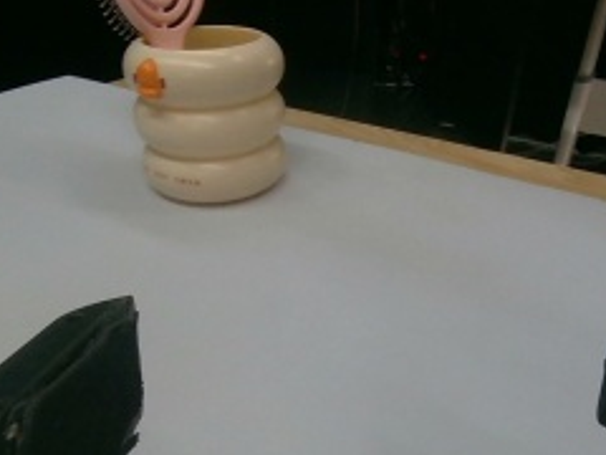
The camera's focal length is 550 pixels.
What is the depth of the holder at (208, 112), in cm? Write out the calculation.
True size ≈ 9.6 cm
Opposite edges: (135, 115), (284, 115)
Size in pixels = 284 - 135 = 149 px
Depth = focal length × true size / size in pixels = 550 × 9.6 / 149 = 35.4 cm
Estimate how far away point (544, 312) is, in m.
0.278
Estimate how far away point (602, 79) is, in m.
1.482
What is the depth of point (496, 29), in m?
1.628
